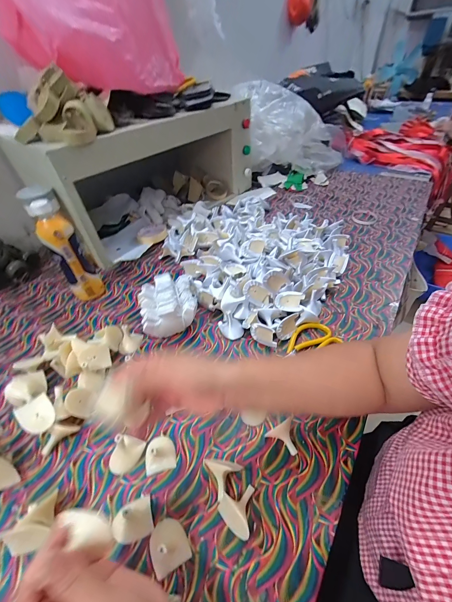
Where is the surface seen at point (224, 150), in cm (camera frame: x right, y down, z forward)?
(0.1, -51.4, 99.0)

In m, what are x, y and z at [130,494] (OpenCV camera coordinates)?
(-0.127, 0.261, 0.337)

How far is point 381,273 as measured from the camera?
0.64m

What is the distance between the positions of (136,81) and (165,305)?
58.1cm

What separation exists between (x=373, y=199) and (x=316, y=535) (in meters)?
1.03

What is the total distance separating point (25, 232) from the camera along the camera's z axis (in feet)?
2.59

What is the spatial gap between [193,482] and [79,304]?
48.9cm

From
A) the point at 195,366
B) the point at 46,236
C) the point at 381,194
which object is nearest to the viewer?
the point at 195,366

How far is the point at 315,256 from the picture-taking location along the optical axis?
0.64 m

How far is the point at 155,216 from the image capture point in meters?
0.88

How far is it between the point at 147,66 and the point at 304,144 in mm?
624

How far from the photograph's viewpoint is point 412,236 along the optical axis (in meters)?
0.77

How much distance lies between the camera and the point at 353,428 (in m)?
0.36

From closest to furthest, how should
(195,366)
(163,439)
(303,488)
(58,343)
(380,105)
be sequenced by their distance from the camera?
(195,366), (303,488), (163,439), (58,343), (380,105)

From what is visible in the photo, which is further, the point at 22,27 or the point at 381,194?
the point at 381,194

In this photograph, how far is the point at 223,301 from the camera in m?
0.55

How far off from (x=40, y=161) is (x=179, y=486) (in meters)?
0.69

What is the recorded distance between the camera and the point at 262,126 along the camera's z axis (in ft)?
3.39

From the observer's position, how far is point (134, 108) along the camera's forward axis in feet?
2.52

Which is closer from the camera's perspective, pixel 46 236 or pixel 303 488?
pixel 303 488

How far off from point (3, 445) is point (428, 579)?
551 millimetres

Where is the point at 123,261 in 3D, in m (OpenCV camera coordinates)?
(-0.278, -0.101, 0.769)

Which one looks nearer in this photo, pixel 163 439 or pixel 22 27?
pixel 163 439
